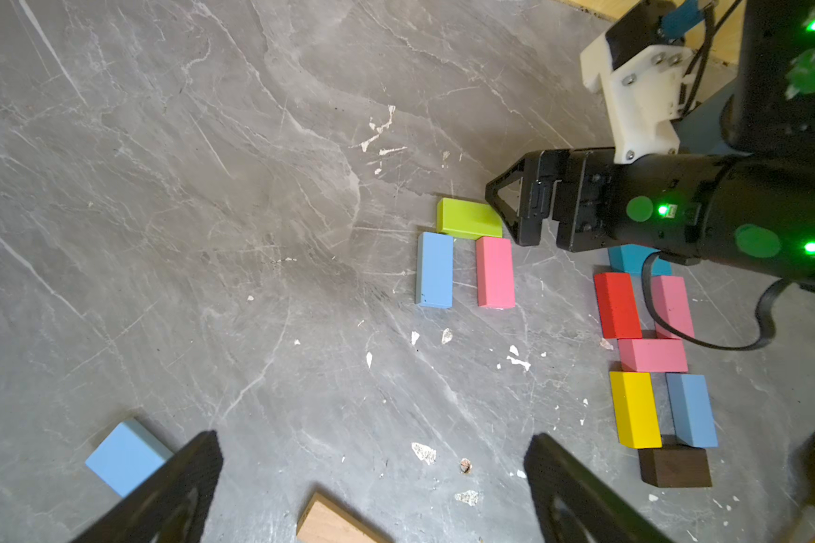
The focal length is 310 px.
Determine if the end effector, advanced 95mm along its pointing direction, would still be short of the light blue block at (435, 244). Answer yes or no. Yes.
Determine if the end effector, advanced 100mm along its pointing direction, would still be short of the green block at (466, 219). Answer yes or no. Yes.
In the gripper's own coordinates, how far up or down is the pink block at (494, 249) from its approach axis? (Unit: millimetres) 24mm down.
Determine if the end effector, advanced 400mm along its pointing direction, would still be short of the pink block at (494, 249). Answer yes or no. No.
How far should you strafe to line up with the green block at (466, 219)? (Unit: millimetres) 92mm right.
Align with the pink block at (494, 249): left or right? Right.
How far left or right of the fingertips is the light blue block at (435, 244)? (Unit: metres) 0.061m right.
